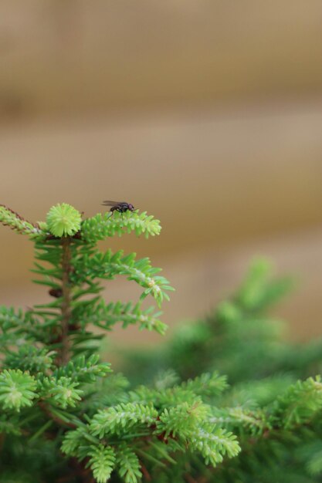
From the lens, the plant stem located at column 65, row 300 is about 21 centimeters away.
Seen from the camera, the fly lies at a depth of 21 centimeters.
